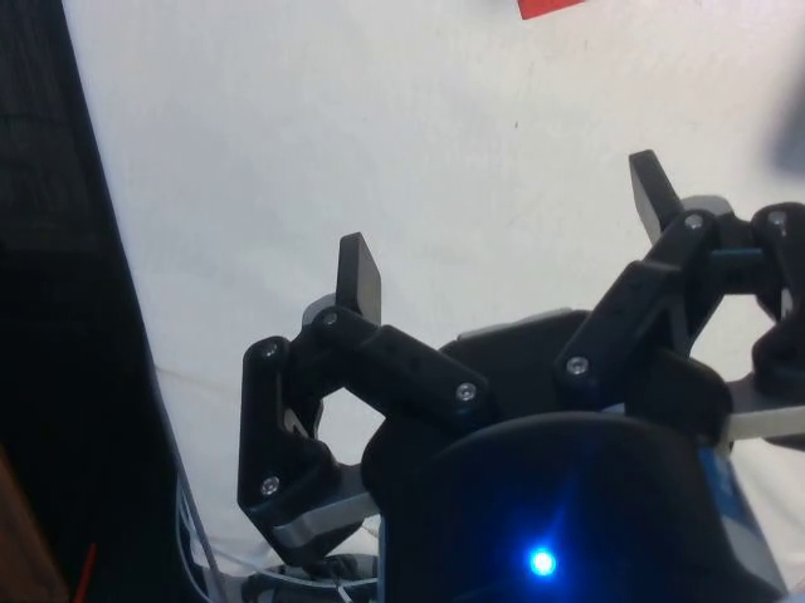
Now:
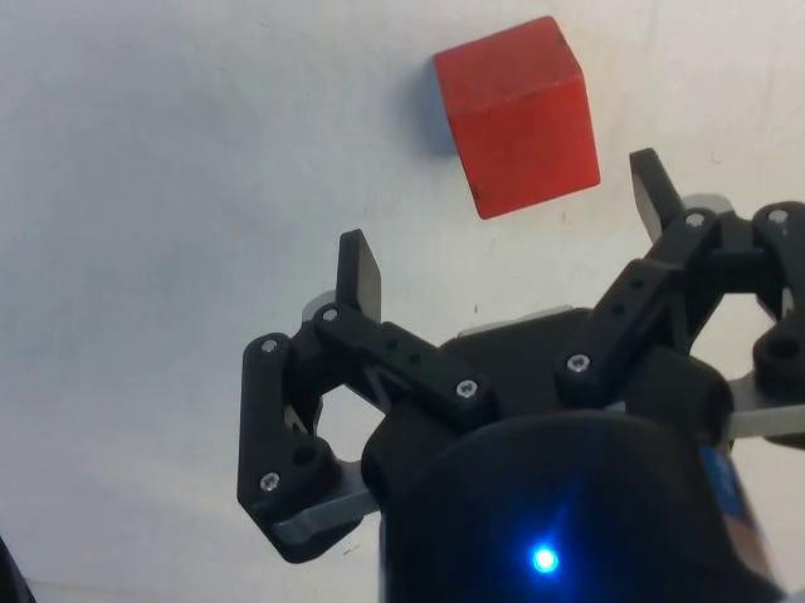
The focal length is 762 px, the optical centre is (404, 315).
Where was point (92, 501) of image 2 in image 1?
[215, 286]
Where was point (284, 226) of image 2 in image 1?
[380, 41]
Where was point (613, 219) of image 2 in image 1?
[623, 47]
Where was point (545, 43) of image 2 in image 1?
out of view
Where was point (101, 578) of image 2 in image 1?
[212, 363]
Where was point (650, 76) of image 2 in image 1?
out of view
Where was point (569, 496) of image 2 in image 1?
on the gripper
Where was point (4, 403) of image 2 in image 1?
[164, 187]
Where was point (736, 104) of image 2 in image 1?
out of view
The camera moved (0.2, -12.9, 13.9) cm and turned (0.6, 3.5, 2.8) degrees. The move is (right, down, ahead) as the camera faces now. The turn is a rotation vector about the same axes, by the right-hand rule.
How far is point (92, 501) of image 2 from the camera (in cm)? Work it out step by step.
In image 1: (215, 286)
Lens distortion: small
Corrected for the turn = (215, 286) rotated by (-0.6, -3.5, -2.8) degrees = (164, 304)
Parallax in y = 304 - 501 = -197 px
Pixels from centre = 304 - 315 = -11 px
Depth = (focal length · move down - pixels from centre · move ahead) / parallax = (762 · (-12.9) - (-11) · 13.9) / (-197) = (-9829.8 - (-152.9)) / (-197) = -9676.9 / (-197) = 49.1 cm
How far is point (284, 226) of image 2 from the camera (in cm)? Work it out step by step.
In image 1: (380, 41)
Lens distortion: small
Corrected for the turn = (380, 41) rotated by (-0.6, -3.5, -2.8) degrees = (320, 51)
Parallax in y = 51 - 226 = -175 px
Pixels from centre = 51 - 315 = -264 px
Depth = (focal length · move down - pixels from centre · move ahead) / parallax = (762 · (-12.9) - (-264) · 13.9) / (-175) = (-9829.8 - (-3669.6)) / (-175) = -6160.2 / (-175) = 35.2 cm
